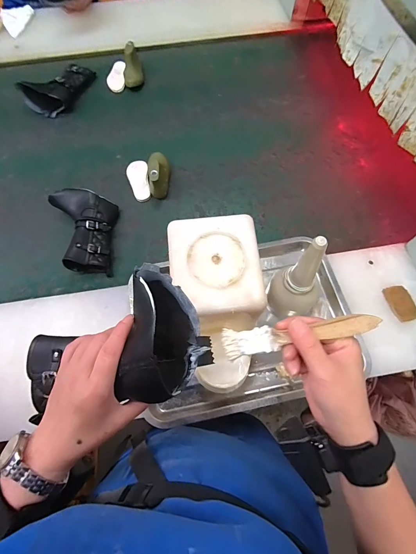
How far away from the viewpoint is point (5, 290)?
0.63 meters

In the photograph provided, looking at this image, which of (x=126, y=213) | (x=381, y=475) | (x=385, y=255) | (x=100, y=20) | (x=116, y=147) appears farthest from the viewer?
(x=100, y=20)

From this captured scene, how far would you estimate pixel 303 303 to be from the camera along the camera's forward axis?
1.660 feet

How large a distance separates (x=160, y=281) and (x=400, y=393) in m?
1.18

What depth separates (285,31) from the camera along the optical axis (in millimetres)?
972

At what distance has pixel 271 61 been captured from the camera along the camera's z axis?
0.93 m

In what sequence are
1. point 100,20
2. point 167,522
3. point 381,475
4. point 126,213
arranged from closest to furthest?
point 167,522
point 381,475
point 126,213
point 100,20

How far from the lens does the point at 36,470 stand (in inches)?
9.90

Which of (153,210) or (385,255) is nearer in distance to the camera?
(385,255)

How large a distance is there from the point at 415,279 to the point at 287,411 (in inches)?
14.64

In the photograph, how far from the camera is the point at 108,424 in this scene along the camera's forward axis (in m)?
0.27

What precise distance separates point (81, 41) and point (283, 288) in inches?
45.35

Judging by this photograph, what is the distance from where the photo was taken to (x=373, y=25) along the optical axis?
61.9 cm

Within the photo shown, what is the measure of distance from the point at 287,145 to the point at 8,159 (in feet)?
2.57

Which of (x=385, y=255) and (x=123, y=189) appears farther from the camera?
(x=123, y=189)

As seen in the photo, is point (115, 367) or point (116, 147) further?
point (116, 147)

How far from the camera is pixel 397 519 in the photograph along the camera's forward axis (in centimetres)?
24.5

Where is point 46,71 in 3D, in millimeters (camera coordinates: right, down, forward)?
(-496, -633, 890)

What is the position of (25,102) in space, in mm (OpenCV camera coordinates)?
(-538, -514, 854)

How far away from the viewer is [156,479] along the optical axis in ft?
0.95

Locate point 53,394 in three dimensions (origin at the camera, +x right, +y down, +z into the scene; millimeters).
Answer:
(-149, 113, 279)

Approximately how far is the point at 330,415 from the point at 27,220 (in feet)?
2.46

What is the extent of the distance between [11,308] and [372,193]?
0.85 meters
